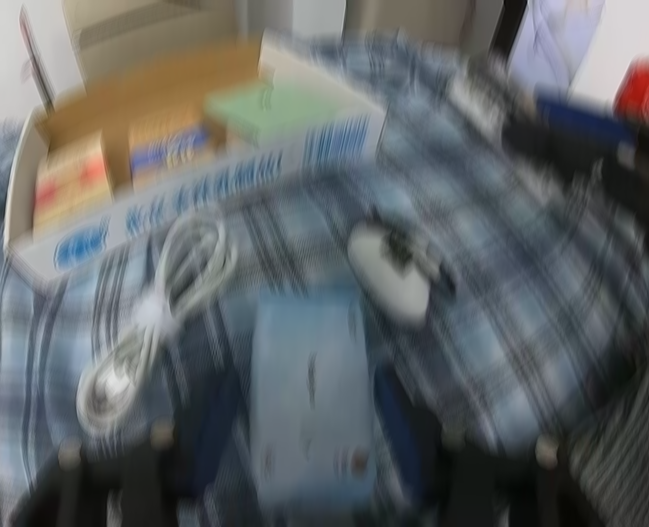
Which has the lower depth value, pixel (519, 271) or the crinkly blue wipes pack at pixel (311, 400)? crinkly blue wipes pack at pixel (311, 400)
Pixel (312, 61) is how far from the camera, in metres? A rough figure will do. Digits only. 0.24
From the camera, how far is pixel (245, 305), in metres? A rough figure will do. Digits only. 0.15
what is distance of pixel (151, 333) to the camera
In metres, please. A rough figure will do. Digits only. 0.12
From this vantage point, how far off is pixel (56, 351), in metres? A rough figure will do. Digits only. 0.12
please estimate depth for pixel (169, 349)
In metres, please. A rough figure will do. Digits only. 0.13
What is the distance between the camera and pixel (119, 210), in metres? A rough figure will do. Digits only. 0.14
